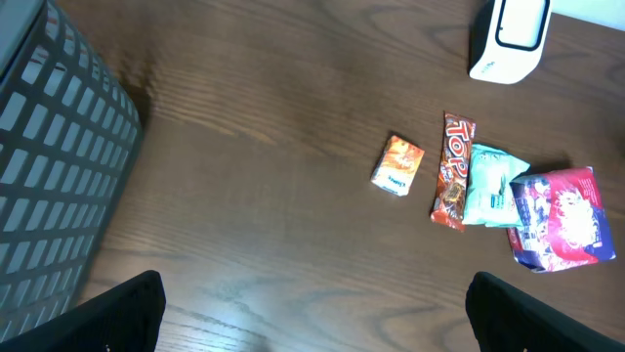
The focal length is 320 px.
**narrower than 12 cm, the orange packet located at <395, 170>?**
Yes

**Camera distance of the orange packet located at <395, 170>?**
45.7 cm

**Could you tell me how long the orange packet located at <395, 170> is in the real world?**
7.7 cm

